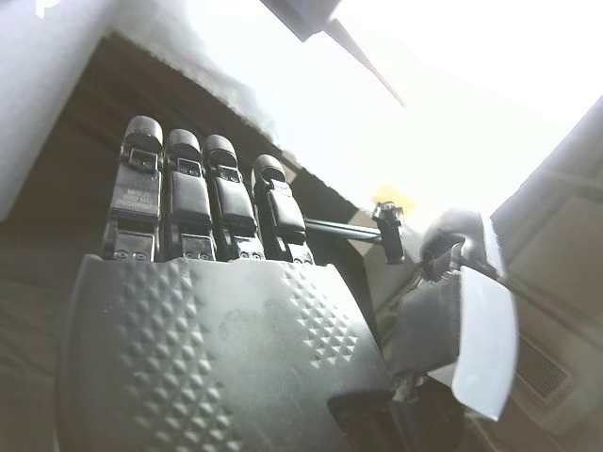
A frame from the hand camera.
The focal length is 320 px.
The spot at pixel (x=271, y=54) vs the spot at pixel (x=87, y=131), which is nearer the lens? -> The spot at pixel (x=271, y=54)
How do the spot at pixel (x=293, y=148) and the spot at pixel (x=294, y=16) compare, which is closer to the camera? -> The spot at pixel (x=294, y=16)
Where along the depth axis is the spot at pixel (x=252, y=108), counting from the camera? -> 56.3 centimeters
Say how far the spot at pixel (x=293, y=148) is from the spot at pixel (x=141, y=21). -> 31.0 centimeters
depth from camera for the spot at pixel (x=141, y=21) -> 47.4 centimeters
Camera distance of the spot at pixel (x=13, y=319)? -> 46.0 centimeters
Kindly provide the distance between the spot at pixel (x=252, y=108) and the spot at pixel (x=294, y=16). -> 33.5 centimeters
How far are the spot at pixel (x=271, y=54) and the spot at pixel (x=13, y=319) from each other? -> 57.9 centimeters
